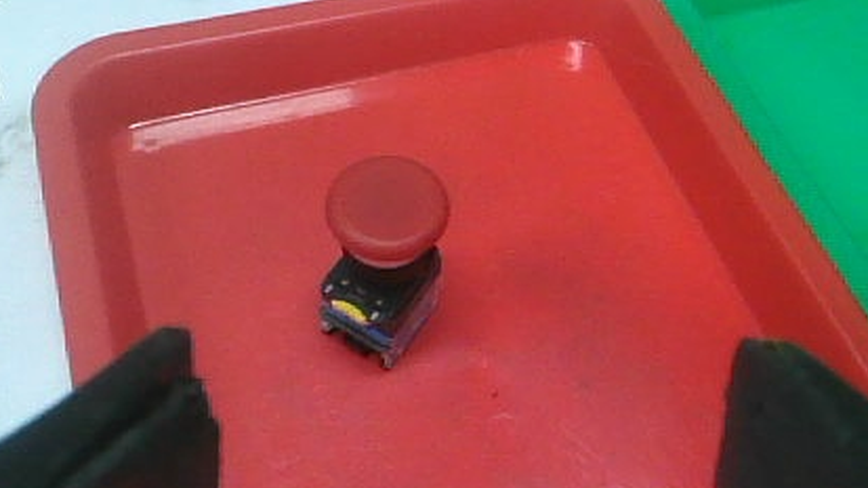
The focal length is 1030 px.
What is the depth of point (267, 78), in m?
0.43
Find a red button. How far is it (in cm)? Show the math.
Pixel: (385, 205)
Opposite edges: (346, 168), (428, 250)
Size in pixels = sqrt((428 - 346)^2 + (250 - 168)^2) = 116 px
Actual size: about 3.8 cm
Distance = focal length * actual size / size in pixels = 1030 * 3.8 / 116 = 33.7 cm
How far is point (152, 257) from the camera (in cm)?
38.2
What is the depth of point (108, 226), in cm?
37.1
